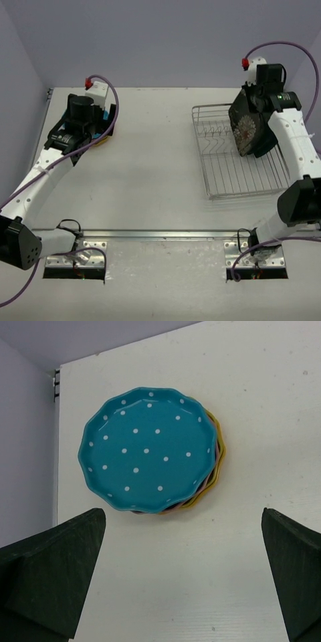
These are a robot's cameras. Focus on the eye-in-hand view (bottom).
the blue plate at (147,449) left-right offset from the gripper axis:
left: 5.9 cm
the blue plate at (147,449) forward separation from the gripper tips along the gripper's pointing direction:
19.8 cm
